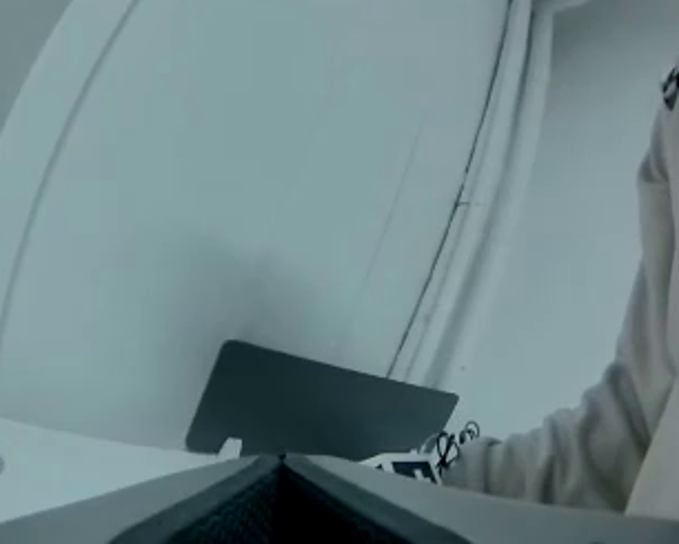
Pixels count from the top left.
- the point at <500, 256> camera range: 107.9 centimetres
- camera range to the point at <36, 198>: 41.4 centimetres
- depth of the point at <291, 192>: 71.5 centimetres
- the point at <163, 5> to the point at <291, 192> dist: 45.8 centimetres
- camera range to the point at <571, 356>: 84.2 centimetres
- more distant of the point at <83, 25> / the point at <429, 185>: the point at <429, 185>
